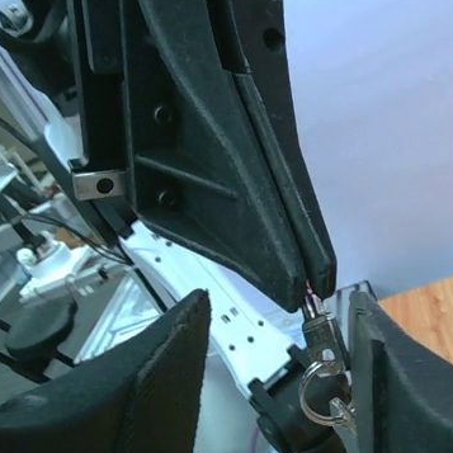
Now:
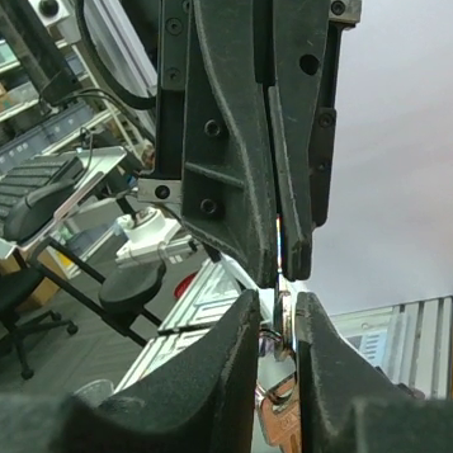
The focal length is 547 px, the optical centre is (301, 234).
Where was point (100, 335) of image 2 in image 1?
[12, 391]
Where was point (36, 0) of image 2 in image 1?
out of view
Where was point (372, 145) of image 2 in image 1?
hidden
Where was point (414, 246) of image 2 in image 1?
hidden
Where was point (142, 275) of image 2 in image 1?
[52, 316]
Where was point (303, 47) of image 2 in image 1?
moved
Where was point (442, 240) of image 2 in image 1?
[350, 226]
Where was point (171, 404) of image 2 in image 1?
on the gripper
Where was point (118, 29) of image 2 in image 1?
out of view
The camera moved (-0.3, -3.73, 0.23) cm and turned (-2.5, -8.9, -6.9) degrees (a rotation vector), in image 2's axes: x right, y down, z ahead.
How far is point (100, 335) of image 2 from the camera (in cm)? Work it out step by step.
Match in image 1: (12, 391)
Lens distortion: small
Corrected for the turn = (12, 391) rotated by (2.5, 8.9, 6.9) degrees = (102, 328)
Parallax in y = 328 - 335 = -7 px, too small to triangulate
Depth ≈ 310.5 cm
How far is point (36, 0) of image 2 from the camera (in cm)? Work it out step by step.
Match in image 1: out of view, so can't triangulate
Depth ≈ 65.8 cm
